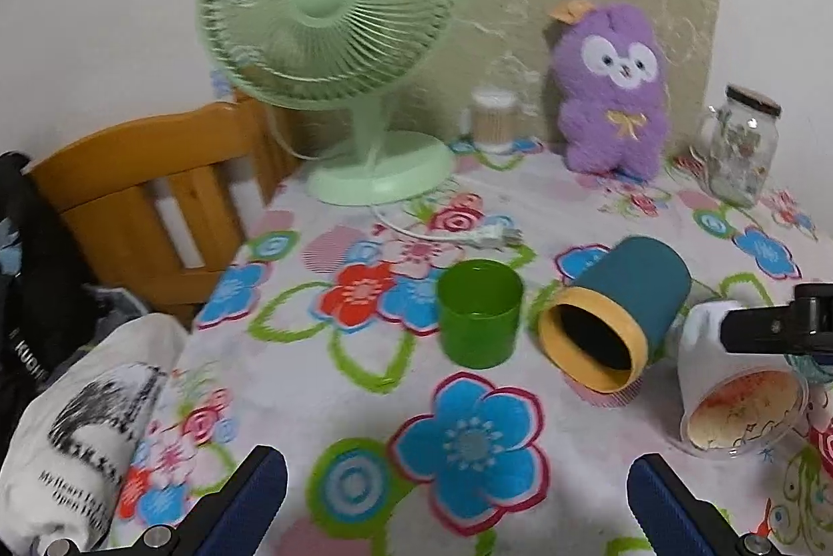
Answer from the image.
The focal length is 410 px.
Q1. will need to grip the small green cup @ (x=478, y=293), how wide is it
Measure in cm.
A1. 4.5

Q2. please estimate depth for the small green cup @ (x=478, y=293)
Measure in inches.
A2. 10.1

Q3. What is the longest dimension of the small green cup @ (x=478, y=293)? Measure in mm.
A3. 67

